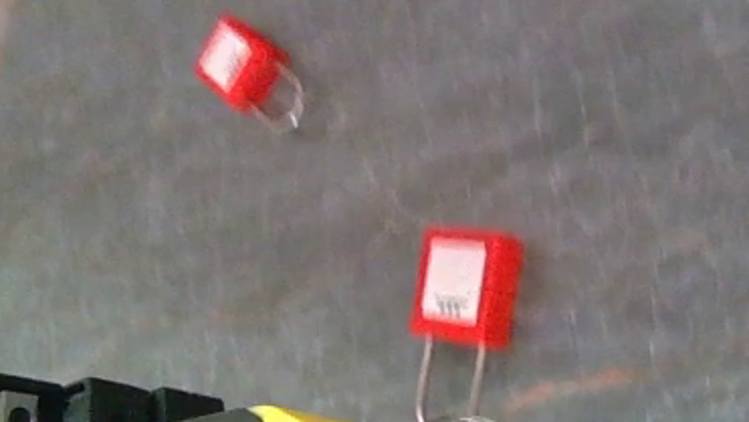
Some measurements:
<question>Could a parallel gripper set to 2.9 cm close around the red padlock at <239, 63>? Write 1 for yes and 0 for no.</question>
<answer>0</answer>
<question>Tell me how far into the scene the red padlock at <239, 63> sits, measured from the camera. (Unit: cm)</question>
<answer>42.3 cm.</answer>
